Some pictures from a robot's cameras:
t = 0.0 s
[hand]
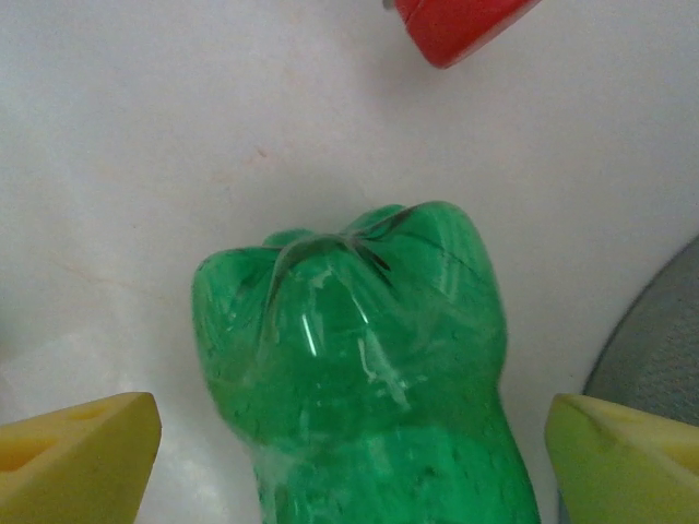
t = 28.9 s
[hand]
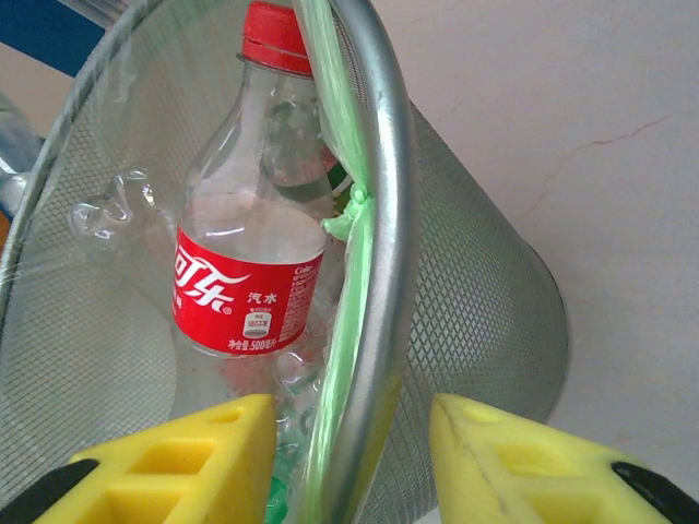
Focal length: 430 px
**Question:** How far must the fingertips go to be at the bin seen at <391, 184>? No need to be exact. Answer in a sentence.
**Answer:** From the fingertips, the distance to the bin seen at <391, 184> comes to 0.05 meters.

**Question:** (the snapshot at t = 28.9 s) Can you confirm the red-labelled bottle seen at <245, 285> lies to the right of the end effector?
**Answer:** no

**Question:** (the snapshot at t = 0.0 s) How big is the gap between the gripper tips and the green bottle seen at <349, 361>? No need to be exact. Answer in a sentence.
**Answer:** Distance from the claw tips to the green bottle seen at <349, 361> is estimated at 0.03 meters.

